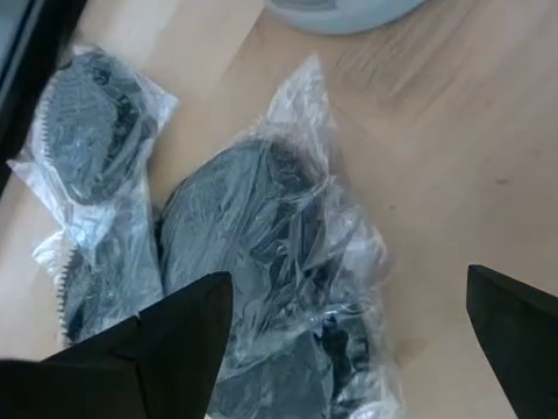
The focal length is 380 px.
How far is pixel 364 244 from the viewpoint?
136mm

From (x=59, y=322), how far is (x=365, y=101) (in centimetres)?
22.5

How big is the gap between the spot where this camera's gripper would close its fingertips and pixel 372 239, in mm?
32

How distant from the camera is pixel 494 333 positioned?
0.284ft

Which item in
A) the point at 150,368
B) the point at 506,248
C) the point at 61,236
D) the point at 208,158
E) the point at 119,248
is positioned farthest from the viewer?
the point at 61,236

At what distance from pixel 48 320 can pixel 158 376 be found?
230 millimetres

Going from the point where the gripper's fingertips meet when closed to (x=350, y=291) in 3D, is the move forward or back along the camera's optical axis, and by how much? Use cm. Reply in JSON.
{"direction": "forward", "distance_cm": 2.9}

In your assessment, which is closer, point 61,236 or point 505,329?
point 505,329

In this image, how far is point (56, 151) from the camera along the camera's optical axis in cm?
22.1

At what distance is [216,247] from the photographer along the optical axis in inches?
6.43

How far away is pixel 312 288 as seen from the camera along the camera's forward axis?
0.462 feet

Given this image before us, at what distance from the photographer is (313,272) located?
0.141 metres

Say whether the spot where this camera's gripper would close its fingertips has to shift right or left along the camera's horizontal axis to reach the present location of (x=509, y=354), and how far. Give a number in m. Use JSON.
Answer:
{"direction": "right", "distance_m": 0.033}

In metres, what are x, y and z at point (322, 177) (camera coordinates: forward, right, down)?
(0.144, 0.017, -0.012)

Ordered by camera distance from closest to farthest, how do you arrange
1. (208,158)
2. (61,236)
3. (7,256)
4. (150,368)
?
(150,368) < (208,158) < (61,236) < (7,256)

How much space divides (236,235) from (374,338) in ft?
0.222

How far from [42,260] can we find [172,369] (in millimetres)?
225

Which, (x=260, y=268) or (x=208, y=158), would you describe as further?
(x=208, y=158)

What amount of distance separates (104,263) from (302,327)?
0.389 feet

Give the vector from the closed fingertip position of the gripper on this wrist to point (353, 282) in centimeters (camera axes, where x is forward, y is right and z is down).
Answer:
(2.9, 0.8, 0.7)

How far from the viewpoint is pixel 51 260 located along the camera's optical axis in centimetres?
25.0

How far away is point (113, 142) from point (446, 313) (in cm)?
17.3

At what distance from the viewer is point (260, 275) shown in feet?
0.492

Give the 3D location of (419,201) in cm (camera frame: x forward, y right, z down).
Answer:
(12.6, 4.8, -0.3)

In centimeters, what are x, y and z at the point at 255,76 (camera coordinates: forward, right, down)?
(16.1, -1.0, -5.6)

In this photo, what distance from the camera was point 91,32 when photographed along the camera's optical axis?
22.0 centimetres

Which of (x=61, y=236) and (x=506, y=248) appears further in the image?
(x=61, y=236)
